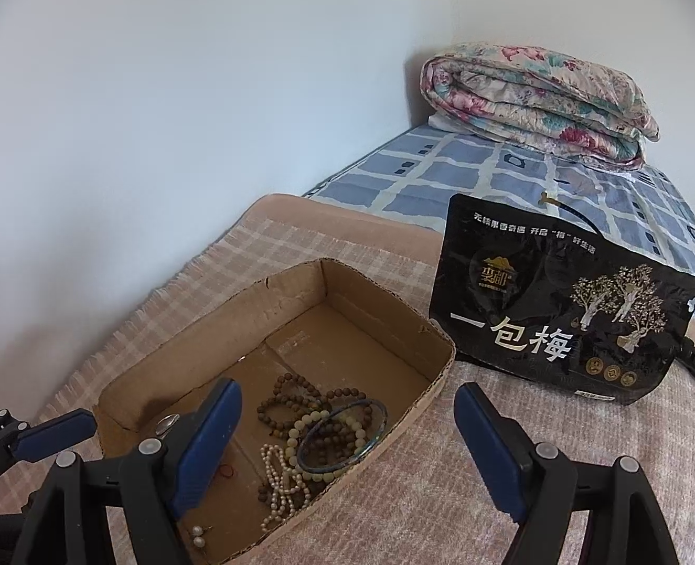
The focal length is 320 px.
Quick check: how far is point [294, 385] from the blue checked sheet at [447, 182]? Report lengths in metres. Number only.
0.510
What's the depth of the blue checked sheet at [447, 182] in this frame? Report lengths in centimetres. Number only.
60.7
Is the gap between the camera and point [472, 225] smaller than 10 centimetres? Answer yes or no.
no
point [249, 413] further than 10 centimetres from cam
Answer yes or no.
yes
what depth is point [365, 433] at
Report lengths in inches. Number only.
9.0
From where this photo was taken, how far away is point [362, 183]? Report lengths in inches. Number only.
24.5
